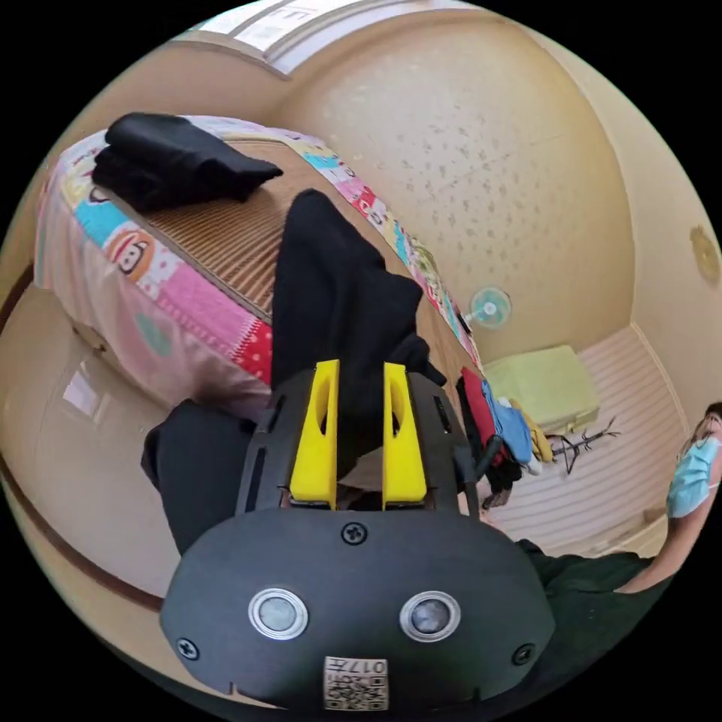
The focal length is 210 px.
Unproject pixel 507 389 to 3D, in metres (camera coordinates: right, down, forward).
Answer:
(1.450, 0.220, 1.872)

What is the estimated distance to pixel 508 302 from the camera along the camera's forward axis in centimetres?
134.5

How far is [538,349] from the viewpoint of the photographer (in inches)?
73.48

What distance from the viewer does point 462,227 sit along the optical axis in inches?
49.28

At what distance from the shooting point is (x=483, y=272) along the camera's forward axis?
1.46m

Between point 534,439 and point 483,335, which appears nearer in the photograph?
point 534,439

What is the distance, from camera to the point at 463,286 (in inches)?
62.22

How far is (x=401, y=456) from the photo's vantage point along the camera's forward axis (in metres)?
0.07

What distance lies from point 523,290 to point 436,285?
92.8 centimetres

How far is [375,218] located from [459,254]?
2.835 feet

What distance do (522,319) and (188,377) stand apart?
2324mm

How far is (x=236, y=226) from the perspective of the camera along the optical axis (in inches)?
9.58

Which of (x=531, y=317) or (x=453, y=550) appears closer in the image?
(x=453, y=550)

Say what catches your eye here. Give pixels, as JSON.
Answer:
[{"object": "black long sleeve", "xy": [339, 301]}]

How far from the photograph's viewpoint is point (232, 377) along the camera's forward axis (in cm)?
22.6

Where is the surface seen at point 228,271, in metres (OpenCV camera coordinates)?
(-0.165, -0.116, 0.210)

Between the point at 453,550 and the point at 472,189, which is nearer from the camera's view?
the point at 453,550

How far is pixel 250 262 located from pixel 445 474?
1.022ft
